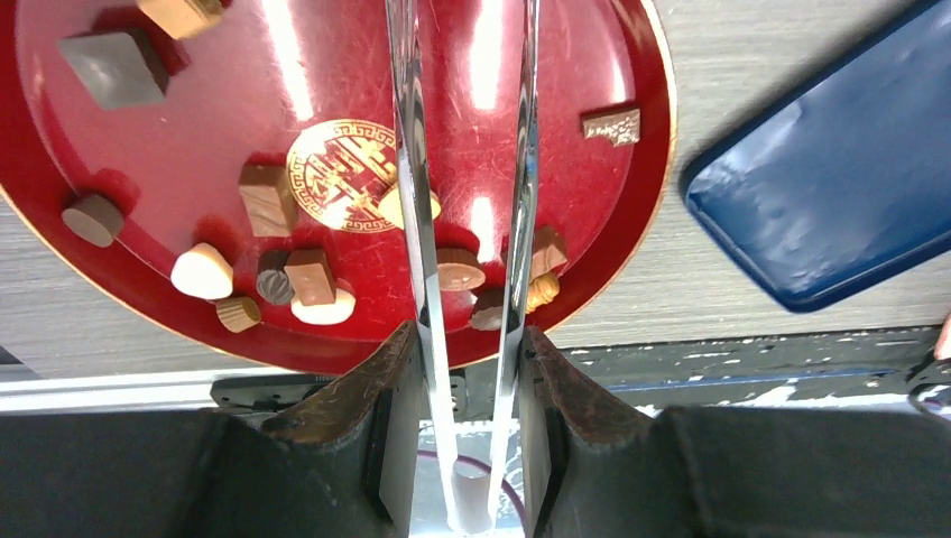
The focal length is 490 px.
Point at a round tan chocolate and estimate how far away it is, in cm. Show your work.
Position in the image: (460, 269)
Edges: (459, 249), (463, 289)
Size in pixels = sqrt((463 - 459)^2 + (289 - 249)^2) = 40 px
True size: about 2.4 cm
Depth = focal length * true size / size in pixels = 490 * 2.4 / 40 = 29.4 cm
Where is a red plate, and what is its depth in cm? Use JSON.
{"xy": [282, 72], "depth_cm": 20.5}
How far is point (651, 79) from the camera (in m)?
0.206
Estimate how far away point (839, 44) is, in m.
0.216
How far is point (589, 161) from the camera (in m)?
0.250
